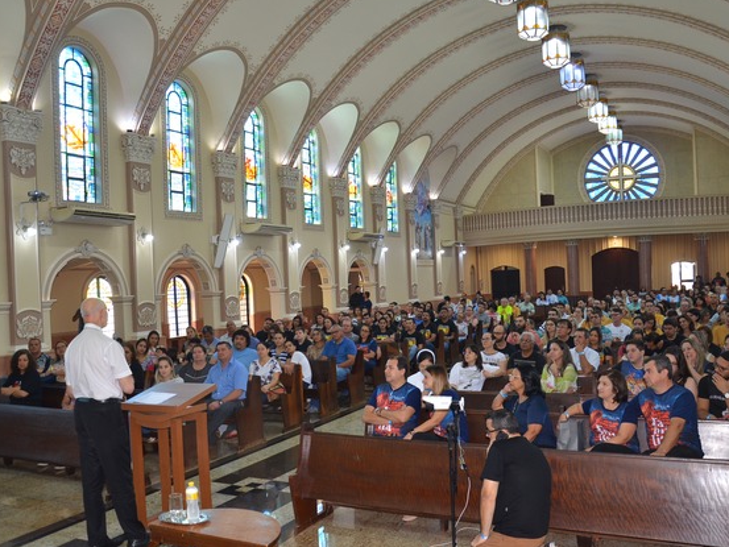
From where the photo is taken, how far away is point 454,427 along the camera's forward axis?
14.2 feet

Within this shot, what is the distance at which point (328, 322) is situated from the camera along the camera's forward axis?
577 inches

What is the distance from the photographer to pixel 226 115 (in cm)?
1621

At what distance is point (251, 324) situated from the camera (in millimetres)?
21654

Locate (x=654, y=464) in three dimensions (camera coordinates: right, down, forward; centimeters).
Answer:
(184, 121, 450)

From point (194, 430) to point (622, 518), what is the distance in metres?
4.81

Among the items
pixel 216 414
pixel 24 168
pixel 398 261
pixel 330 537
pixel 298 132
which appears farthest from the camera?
pixel 398 261

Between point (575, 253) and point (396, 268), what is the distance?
27.4ft

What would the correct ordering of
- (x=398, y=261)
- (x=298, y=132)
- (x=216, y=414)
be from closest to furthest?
(x=216, y=414) → (x=298, y=132) → (x=398, y=261)

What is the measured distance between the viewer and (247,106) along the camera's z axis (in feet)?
52.7

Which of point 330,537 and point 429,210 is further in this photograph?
point 429,210

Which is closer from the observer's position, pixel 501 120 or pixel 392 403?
pixel 392 403

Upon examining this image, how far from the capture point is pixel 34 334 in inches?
479

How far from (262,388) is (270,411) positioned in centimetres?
170

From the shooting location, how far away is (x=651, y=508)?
452 cm

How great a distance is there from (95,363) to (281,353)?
536 cm

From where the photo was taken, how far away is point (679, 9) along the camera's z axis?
54.6ft

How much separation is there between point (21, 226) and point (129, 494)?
8.11 meters

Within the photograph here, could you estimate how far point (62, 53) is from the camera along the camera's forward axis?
1310 cm

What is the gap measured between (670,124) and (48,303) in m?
25.1

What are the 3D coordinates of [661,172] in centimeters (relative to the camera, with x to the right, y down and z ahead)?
(1256, -430, 2999)

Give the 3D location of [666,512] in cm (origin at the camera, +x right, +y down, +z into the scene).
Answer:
(190, 150, 447)

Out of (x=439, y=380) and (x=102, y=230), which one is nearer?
(x=439, y=380)
